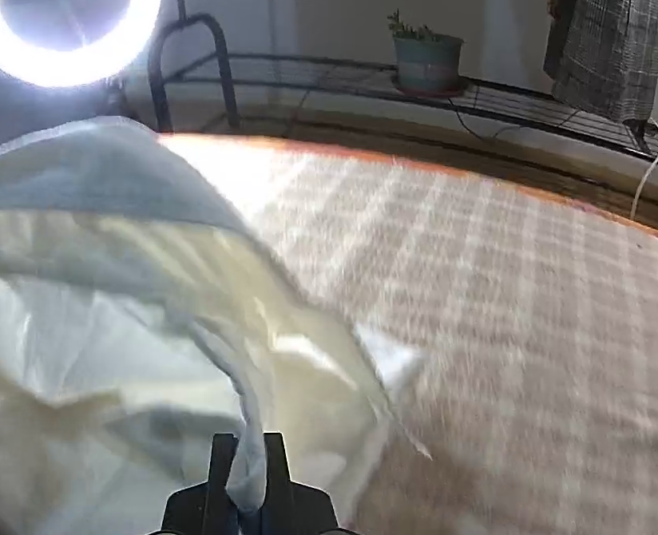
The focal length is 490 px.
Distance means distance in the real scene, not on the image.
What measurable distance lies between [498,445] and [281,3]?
1.443 metres

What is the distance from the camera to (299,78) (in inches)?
44.80

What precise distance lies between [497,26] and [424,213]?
1059 mm

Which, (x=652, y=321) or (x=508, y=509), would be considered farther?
(x=652, y=321)

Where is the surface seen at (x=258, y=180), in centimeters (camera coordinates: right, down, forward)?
(-6.9, -8.8, 48.4)

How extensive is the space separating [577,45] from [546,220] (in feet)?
1.426

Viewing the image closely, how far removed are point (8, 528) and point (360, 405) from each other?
19.8cm

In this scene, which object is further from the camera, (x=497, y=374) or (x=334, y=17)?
(x=334, y=17)

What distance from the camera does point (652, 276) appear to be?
0.374m

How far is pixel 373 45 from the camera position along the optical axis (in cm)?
134.8

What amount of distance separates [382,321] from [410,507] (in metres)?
0.130

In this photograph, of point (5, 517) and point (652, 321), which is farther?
point (652, 321)

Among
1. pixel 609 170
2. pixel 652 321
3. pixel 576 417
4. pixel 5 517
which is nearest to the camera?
pixel 5 517

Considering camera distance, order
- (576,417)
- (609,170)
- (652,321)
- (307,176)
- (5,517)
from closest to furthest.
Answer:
(5,517) < (576,417) < (652,321) < (307,176) < (609,170)

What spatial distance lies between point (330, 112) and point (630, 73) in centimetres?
94.3

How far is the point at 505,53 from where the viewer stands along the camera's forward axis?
48.31 inches

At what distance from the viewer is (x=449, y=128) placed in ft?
4.381

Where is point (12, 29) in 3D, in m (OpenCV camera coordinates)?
(-0.397, -0.335, 0.497)

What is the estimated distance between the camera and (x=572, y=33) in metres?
0.666

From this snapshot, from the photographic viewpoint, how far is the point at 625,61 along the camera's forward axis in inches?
24.28

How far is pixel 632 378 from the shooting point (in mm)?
286

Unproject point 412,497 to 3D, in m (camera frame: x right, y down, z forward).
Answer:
(0.046, 0.113, 0.227)

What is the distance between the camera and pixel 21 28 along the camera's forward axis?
502mm
